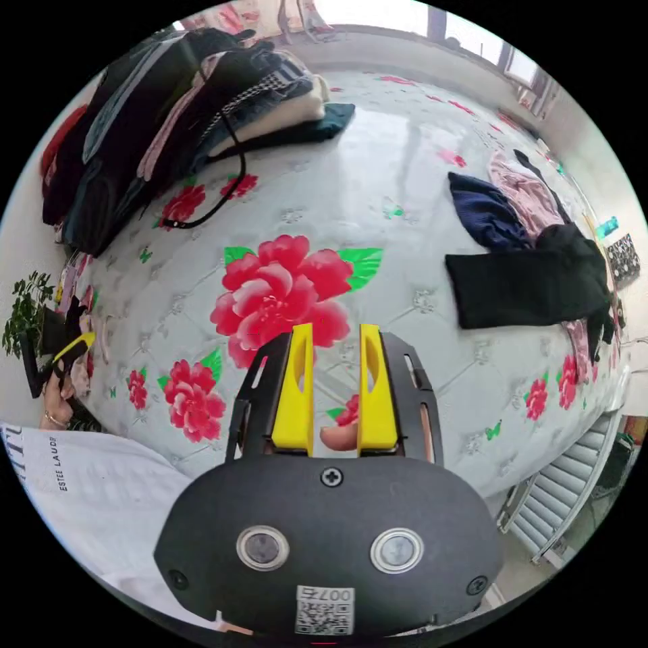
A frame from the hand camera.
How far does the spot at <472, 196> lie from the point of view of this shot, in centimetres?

The camera is 24.1 cm from the spot at <472, 196>.

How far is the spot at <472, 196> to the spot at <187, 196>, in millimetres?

Looks like 633 mm.

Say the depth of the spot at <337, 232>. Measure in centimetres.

26.9 cm.

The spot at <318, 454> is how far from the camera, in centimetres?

It's about 22.2 cm away.

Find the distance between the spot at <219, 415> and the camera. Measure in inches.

About 9.7 in.

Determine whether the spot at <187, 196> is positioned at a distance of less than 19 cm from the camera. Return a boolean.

False

